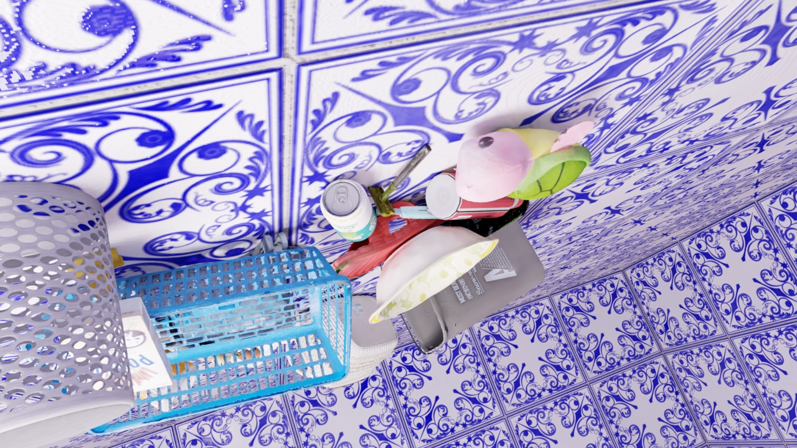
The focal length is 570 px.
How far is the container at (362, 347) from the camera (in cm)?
127.5
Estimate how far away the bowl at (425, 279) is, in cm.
80.9
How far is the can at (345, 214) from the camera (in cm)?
68.3
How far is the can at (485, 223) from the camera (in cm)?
89.2
